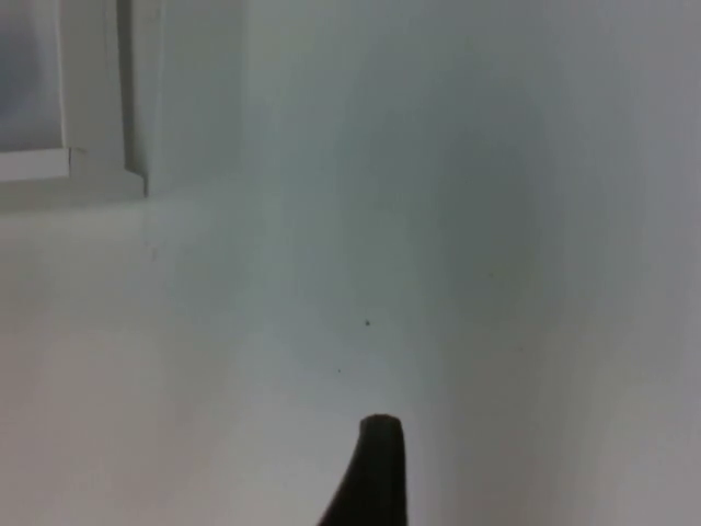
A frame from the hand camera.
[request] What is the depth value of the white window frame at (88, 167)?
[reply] 28.0 centimeters
